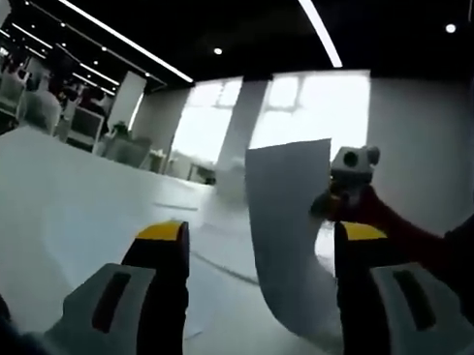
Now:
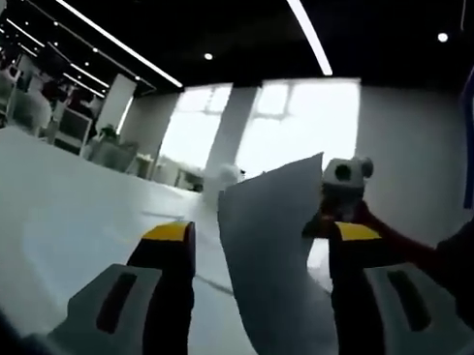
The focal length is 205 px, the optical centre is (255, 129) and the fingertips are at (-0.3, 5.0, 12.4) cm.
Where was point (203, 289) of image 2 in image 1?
[219, 276]
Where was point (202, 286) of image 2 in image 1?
[218, 273]
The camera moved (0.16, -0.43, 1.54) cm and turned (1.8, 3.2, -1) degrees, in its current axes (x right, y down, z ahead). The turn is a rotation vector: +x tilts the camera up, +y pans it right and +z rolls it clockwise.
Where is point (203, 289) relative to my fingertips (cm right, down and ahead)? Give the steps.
Match in image 1: (219, 276)
Lens distortion: too large to triangulate
Estimated depth: about 22.9 cm
Right of the camera: about -7.9 cm
Down from the camera: about 24.1 cm
From the fingertips = (right, down, depth) - fingertips = (-7.9, 24.1, 22.9) - (-0.3, 5.0, 12.4) = (-7.6, 19.1, 10.5) cm
Between the fingers? no
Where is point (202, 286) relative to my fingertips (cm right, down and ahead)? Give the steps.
Match in image 1: (218, 273)
Lens distortion: too large to triangulate
Estimated depth: about 23.7 cm
Right of the camera: about -8.3 cm
Down from the camera: about 24.2 cm
From the fingertips = (right, down, depth) - fingertips = (-8.3, 24.2, 23.7) - (-0.3, 5.0, 12.4) = (-8.0, 19.2, 11.3) cm
Between the fingers? no
